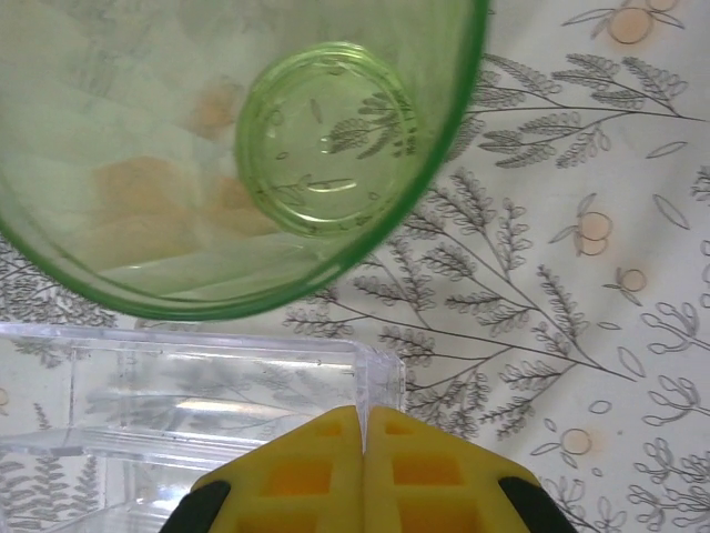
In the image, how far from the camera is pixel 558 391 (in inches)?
5.49

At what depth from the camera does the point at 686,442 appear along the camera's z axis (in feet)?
0.439

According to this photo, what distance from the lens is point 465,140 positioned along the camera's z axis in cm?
13.9

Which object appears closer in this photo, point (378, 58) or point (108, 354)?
point (378, 58)

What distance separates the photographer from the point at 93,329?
168 millimetres

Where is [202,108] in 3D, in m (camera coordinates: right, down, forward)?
(-0.055, -0.056, 0.153)

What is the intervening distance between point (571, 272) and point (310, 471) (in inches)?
4.11

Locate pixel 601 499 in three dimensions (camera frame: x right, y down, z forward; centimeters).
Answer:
(7.9, 7.6, 13.9)

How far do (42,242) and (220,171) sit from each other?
92 millimetres

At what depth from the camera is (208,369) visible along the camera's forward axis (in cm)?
16.1

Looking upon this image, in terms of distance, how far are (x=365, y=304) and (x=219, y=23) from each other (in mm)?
110

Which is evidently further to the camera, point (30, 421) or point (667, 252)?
point (30, 421)

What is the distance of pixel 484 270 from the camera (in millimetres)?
141

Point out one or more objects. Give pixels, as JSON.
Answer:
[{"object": "clear box", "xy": [166, 389]}]

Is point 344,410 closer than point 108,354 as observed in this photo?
Yes

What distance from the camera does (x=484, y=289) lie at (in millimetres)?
141

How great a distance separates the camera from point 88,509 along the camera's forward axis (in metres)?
0.174

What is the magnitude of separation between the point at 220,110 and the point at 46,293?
0.101m
